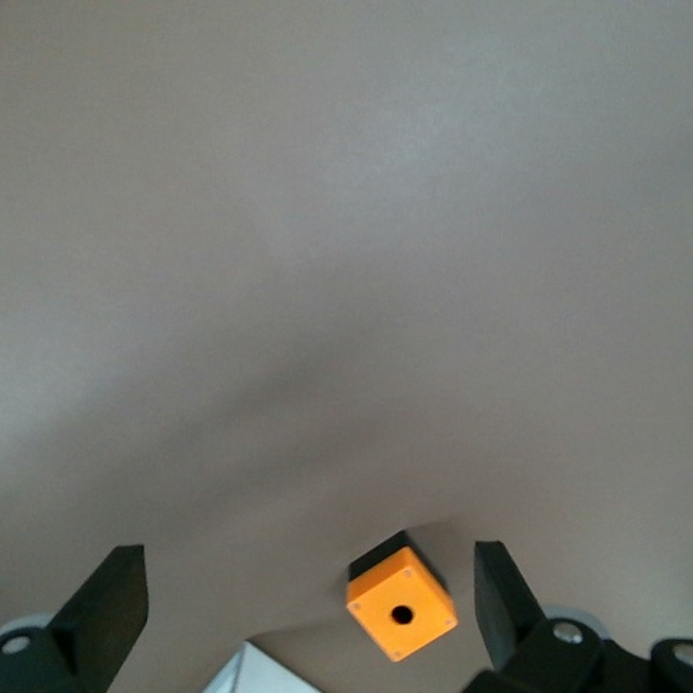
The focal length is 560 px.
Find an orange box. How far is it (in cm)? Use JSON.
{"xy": [399, 599], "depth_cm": 50.5}
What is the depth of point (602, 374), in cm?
52.1
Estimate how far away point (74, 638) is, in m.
0.11
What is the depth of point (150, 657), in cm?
59.8
